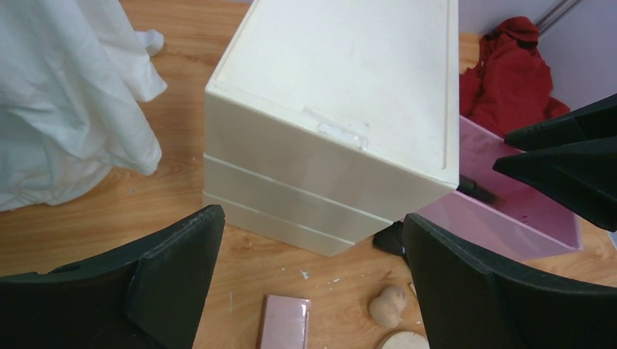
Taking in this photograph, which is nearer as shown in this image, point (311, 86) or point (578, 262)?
point (311, 86)

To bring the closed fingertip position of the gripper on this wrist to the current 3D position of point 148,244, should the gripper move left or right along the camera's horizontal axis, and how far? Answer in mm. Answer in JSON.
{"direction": "left", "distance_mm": 49}

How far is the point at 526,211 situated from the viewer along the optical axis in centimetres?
28.3

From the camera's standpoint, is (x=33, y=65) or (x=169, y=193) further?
(x=169, y=193)

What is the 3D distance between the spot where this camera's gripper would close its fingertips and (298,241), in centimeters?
23.5

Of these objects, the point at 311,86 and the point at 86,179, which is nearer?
the point at 311,86

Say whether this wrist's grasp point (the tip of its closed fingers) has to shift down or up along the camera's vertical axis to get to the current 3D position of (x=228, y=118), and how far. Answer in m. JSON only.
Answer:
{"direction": "up", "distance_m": 0.055}

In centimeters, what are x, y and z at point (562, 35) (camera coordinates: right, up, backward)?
(58.1, 33.2, -72.7)

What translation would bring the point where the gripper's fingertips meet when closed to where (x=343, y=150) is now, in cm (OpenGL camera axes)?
(1.9, 3.6, -4.6)

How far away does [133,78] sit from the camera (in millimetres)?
221

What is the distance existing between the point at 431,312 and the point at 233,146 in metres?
0.163

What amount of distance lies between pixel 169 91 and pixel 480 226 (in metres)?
0.418

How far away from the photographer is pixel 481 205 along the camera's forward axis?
0.222 metres

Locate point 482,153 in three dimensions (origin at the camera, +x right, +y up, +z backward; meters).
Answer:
(0.149, 0.021, -0.277)

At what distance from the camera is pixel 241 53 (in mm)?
197

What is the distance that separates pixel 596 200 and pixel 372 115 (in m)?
0.155

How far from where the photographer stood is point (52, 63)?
0.170m

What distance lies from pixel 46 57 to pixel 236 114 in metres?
0.105

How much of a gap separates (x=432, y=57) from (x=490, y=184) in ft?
0.453

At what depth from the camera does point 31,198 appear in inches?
12.49

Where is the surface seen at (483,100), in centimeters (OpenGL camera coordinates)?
(33.4, 15.2, -61.4)

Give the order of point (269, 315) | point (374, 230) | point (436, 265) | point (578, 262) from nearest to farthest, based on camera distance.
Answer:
1. point (436, 265)
2. point (374, 230)
3. point (269, 315)
4. point (578, 262)

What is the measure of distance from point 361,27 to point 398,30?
1.36 inches

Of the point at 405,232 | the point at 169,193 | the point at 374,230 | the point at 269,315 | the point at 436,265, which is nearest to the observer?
the point at 436,265

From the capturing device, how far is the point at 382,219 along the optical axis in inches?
10.55

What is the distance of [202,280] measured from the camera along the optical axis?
12.4 cm

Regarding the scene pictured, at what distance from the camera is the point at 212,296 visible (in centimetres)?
35.1
